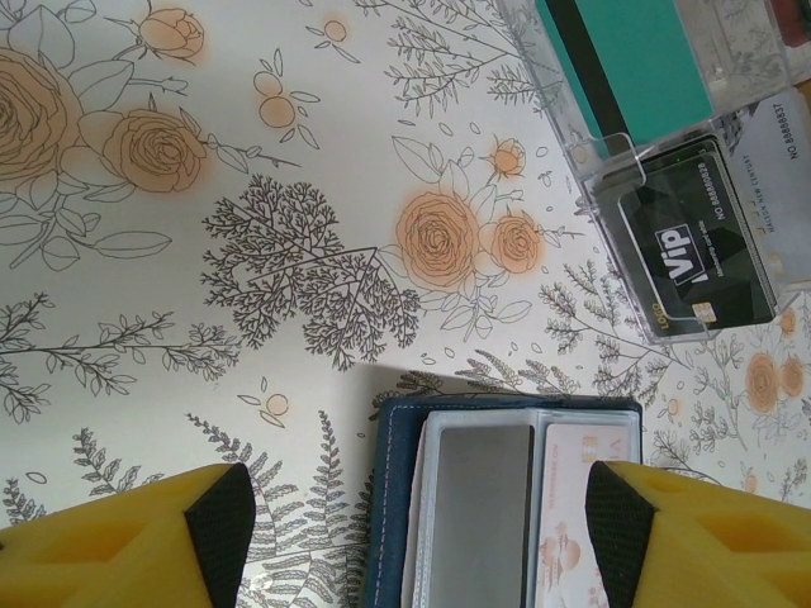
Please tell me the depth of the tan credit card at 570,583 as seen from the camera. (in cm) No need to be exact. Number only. 21
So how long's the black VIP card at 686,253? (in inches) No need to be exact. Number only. 3
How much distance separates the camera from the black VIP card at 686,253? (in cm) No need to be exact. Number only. 22
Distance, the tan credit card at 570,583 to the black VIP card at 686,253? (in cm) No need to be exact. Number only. 16
